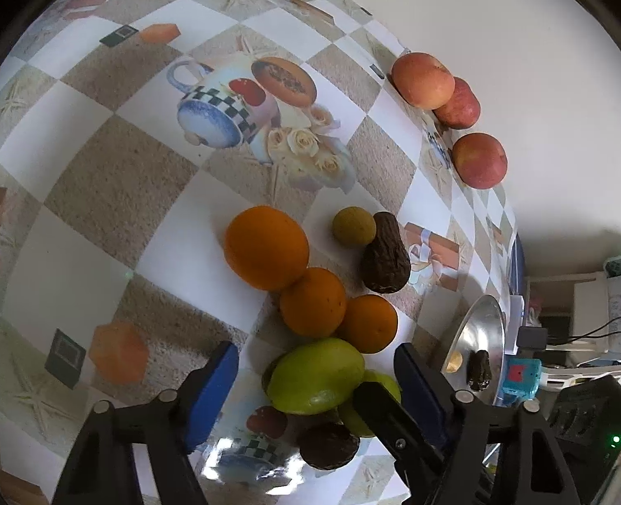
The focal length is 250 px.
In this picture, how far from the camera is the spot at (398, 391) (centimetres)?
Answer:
12.7 cm
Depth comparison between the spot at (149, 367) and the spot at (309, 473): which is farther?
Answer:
the spot at (309, 473)
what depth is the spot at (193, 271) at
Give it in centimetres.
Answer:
11.0 cm
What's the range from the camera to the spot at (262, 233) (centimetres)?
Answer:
9.9 cm
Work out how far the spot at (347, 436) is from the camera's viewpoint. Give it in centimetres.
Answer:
11.5 cm
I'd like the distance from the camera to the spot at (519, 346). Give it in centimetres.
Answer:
32.5 cm
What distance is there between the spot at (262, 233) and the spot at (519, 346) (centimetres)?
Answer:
49.5 cm
